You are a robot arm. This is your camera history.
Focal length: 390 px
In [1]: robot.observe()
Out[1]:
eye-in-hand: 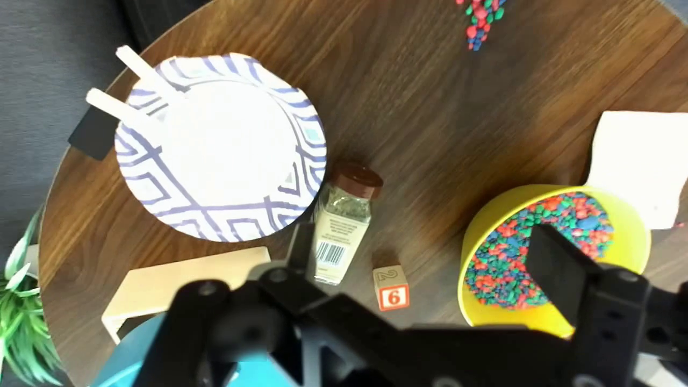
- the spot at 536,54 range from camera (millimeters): 325
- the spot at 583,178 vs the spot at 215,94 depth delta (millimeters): 86
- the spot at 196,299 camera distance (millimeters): 102
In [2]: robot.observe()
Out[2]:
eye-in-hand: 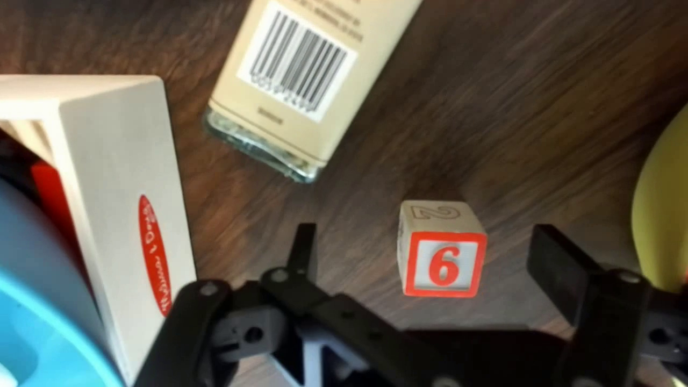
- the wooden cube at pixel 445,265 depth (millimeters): 155
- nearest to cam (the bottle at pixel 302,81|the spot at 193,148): bottle at pixel 302,81
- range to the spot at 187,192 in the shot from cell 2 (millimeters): 178
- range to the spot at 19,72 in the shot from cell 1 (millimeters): 883
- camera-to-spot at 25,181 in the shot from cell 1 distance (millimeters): 1014
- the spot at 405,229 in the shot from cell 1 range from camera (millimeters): 392
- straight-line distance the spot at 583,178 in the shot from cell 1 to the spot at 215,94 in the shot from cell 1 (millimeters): 349
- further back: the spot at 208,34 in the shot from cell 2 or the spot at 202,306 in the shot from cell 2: spot at 208,34 in the shot from cell 2
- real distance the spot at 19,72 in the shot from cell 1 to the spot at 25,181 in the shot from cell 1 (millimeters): 291
